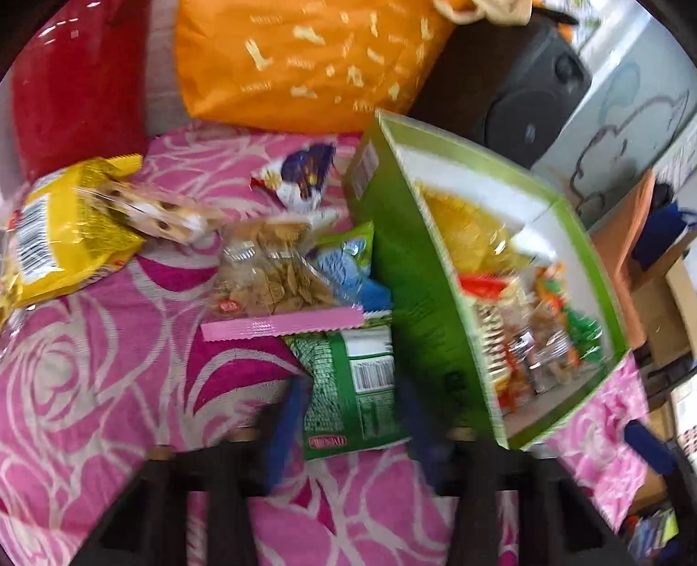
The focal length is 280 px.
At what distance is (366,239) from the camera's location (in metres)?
0.160

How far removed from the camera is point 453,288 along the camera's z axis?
0.106 m

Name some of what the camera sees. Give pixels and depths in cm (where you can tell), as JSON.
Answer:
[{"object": "green box", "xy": [423, 298], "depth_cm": 12.4}, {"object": "pink-edged cracker bag", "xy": [272, 283], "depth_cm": 11.6}, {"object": "green packet", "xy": [351, 388], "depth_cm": 11.3}, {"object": "rose cloth", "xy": [78, 375]}]

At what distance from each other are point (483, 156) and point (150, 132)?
310mm

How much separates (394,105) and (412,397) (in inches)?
11.36

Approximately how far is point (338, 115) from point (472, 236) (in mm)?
175

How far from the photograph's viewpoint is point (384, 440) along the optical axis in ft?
0.365

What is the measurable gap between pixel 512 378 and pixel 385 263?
110 millimetres

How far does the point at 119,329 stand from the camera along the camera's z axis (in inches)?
4.17

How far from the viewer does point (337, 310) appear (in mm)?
123

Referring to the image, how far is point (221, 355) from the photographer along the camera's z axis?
12.4 centimetres

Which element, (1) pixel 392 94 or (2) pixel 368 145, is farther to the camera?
(1) pixel 392 94

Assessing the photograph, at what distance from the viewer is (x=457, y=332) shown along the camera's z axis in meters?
0.104

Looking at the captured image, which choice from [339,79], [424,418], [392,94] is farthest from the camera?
[392,94]

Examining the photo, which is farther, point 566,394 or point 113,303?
point 566,394

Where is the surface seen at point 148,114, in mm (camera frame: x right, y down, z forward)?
(-199, -175, 190)

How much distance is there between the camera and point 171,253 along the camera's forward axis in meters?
0.138

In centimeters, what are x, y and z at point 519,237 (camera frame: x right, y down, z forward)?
(12.9, -3.7, 18.3)
